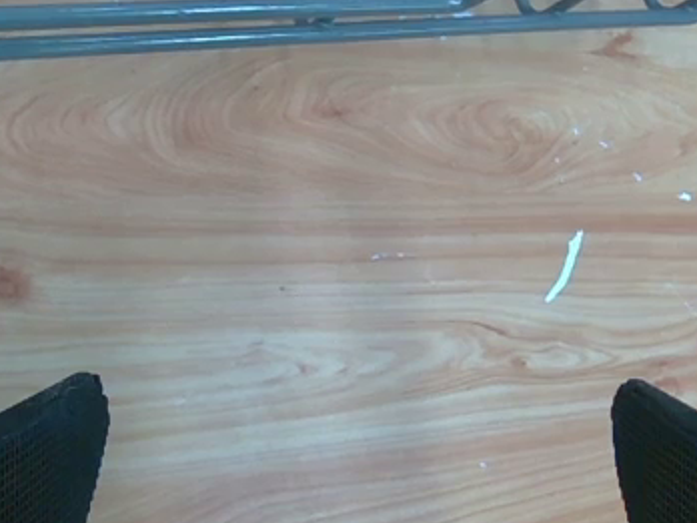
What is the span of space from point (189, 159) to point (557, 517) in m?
0.192

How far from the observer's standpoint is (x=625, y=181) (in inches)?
14.23

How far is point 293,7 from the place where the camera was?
8.91 inches

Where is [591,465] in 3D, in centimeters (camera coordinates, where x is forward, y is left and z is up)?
(33.7, -9.6, -8.0)

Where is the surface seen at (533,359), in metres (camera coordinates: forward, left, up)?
(0.333, -0.072, -0.038)

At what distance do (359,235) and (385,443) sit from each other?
7.5cm

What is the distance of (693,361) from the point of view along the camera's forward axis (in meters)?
0.363

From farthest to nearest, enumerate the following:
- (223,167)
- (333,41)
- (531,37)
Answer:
(531,37) > (333,41) > (223,167)

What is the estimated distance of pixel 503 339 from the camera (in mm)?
329

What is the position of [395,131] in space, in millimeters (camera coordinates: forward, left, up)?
(324, -18, 48)

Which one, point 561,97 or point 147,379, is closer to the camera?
point 147,379

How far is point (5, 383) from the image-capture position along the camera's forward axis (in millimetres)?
262

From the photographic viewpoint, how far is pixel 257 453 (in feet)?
0.944

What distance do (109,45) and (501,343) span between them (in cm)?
17.6

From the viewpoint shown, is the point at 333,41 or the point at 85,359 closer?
the point at 85,359

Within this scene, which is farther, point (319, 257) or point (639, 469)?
point (319, 257)

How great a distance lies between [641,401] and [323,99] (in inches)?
8.05

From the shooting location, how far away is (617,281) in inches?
13.90

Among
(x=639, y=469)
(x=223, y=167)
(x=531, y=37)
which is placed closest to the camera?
(x=639, y=469)

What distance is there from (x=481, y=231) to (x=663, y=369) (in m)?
0.101

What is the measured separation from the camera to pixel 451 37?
0.338 metres

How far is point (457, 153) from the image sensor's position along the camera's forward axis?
1.090 ft
